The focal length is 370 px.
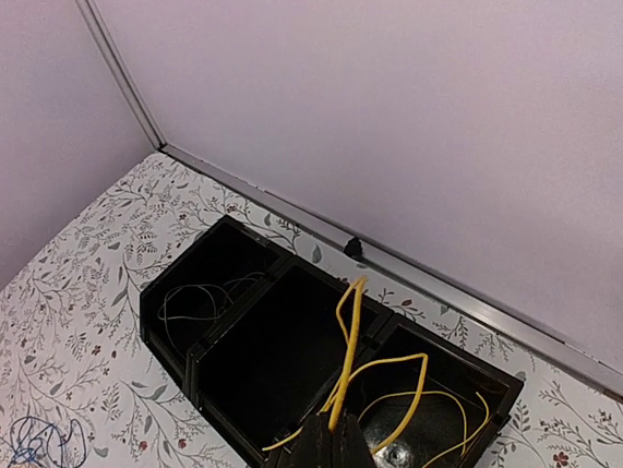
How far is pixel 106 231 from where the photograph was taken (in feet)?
2.083

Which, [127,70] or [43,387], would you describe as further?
[127,70]

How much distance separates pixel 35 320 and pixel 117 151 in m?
0.439

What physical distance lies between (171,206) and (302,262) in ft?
1.206

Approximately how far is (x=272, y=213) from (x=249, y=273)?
0.122m

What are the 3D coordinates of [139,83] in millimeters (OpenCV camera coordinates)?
(-377, -326, 706)

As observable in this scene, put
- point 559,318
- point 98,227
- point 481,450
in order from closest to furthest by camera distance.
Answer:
point 481,450 → point 559,318 → point 98,227

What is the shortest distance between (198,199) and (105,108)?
375 mm

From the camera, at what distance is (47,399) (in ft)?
1.338

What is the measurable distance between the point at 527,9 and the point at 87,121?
2.776 ft

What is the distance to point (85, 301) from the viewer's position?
0.523 m

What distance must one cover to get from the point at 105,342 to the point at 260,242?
28.3 cm

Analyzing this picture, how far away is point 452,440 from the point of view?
272mm

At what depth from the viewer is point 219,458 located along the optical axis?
0.315 metres

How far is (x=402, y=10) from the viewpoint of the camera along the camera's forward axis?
0.708 feet

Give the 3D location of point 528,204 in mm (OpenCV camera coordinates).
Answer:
(166, -23, 250)

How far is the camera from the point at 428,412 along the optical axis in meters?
0.295

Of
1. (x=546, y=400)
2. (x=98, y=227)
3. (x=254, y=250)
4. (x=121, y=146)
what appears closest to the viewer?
(x=546, y=400)

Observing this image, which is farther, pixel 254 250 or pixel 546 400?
pixel 254 250

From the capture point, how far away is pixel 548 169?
0.217 meters

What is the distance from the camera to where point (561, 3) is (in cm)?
13.9

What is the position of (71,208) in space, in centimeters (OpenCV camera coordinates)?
(-57.0, -6.1, 75.8)

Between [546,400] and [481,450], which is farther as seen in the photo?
[546,400]
